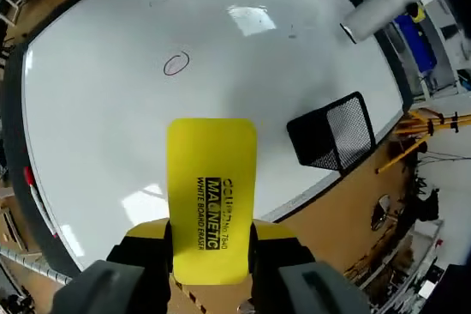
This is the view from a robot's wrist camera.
How far away does the yellow eraser located at 211,152 sit from the point where this was shot?
[A] 0.14 metres
[B] 0.06 metres
[C] 0.09 metres
[D] 0.04 metres
-> C
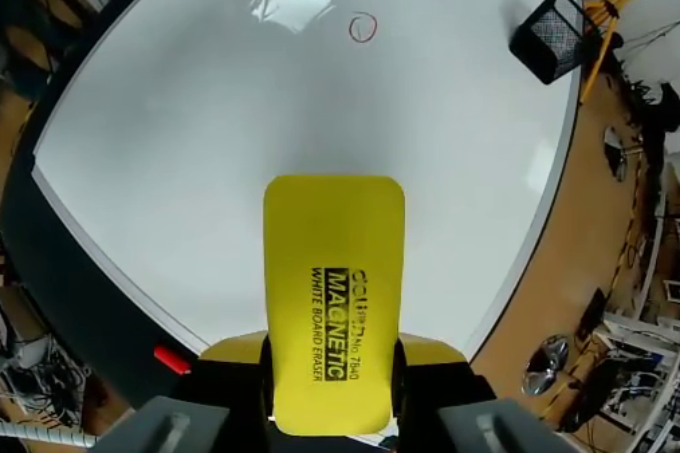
How far away does the yellow eraser located at 333,228 sit from the point where this was shot?
[A] 0.09 metres
[B] 0.06 metres
-> A
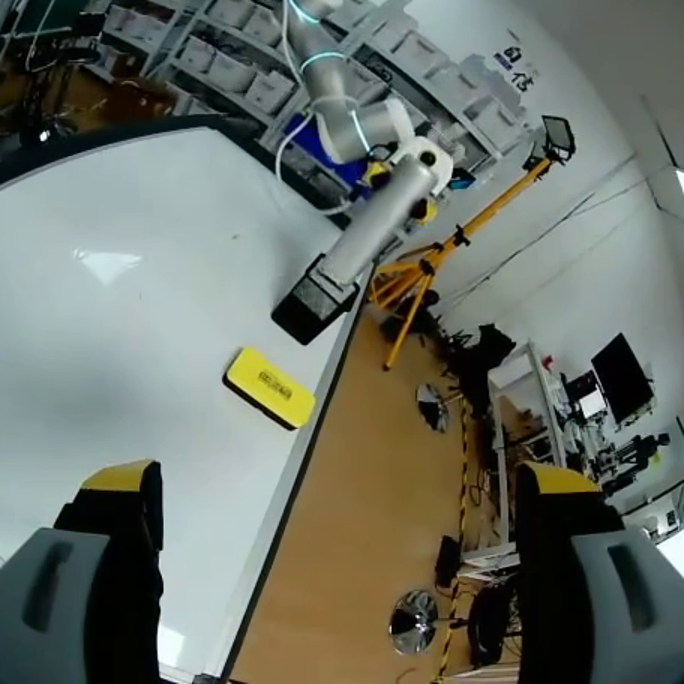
How far away does the yellow eraser located at 252,377 sit from the point where this was shot?
[A] 0.25 metres
[B] 0.35 metres
-> B
